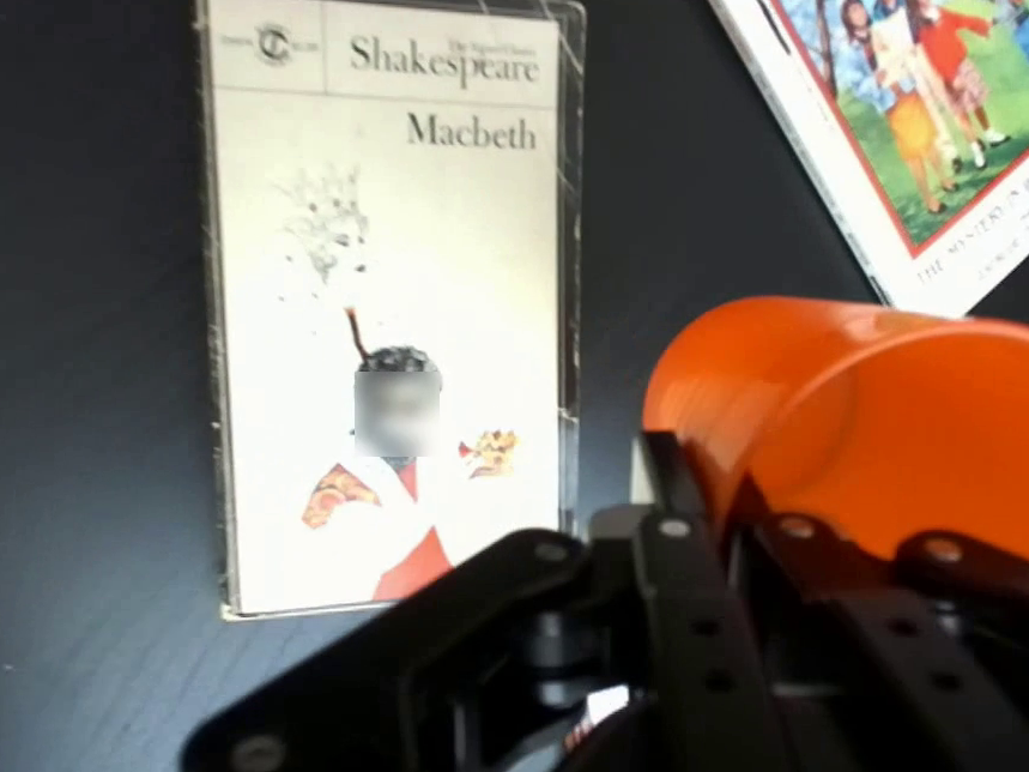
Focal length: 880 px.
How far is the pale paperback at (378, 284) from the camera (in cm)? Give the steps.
True size ≈ 10.7 cm
Endpoints: (209, 293), (579, 274)
Size in pixels = √((579 − 209)² + (293 − 274)²) = 370 px
Distance = focal length × true size ÷ size in pixels = 880 × 10.7 ÷ 370 = 25.4 cm
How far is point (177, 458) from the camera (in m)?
0.26
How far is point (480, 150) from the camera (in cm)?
25.4
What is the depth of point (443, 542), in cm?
26.9
